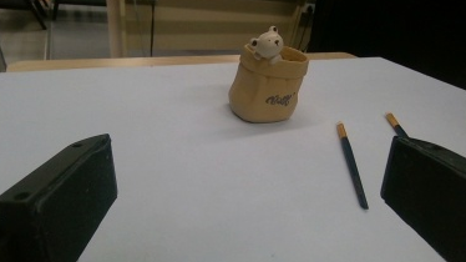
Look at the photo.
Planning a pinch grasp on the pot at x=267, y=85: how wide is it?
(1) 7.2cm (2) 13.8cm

1

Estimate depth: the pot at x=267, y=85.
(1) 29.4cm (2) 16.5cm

1

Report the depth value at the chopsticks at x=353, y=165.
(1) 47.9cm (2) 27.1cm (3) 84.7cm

2

